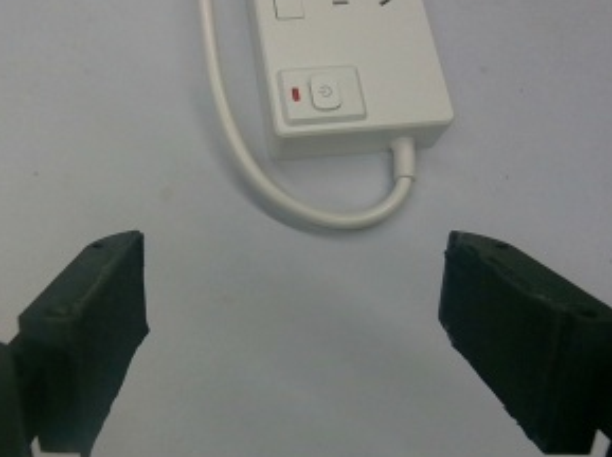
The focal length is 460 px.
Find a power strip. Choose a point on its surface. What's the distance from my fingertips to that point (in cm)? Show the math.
Where the fingertips would meet: pixel (287, 259), depth ~ 11.2 cm
Power strip: pixel (350, 70), depth ~ 21.3 cm
Ahead = object depth - fingertip depth = 21.3 - 11.2 = 10.1 cm
Right of the fingertips ~ 3.7 cm
Down from the fingertips ~ -8.1 cm
Total distance = sqrt(ahead**2 + right**2 + down**2) = sqrt(10.1**2 + 3.7**2 + (-8.1)**2) = 13.5 cm
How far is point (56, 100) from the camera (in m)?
0.228
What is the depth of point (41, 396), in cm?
6.8
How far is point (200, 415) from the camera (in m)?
0.191
